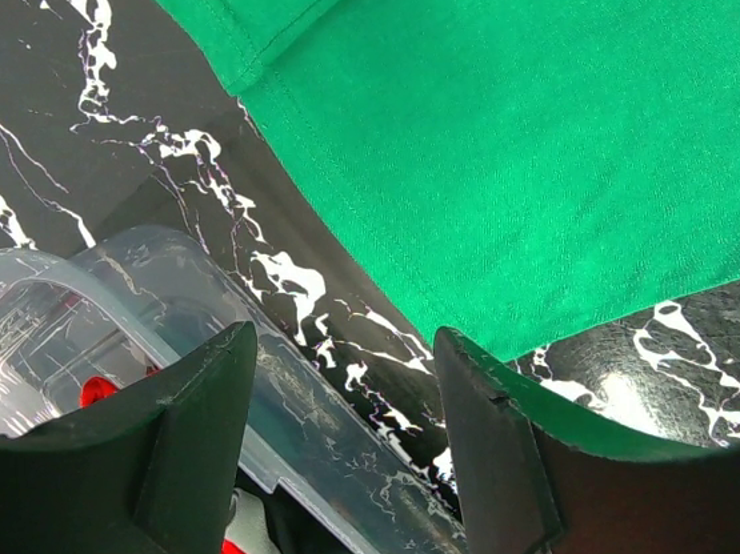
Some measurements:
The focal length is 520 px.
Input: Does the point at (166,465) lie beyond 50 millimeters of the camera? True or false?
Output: True.
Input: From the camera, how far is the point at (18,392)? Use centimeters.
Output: It's 31.2 centimeters away.
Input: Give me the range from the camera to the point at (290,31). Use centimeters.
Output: Roughly 19.0 centimeters from the viewpoint.
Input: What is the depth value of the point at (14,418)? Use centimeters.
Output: Looks like 32.4 centimeters.
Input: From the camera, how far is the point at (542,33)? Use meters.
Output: Estimated at 0.177 meters.
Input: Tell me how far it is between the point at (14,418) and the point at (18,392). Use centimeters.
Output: The distance is about 2.5 centimeters.
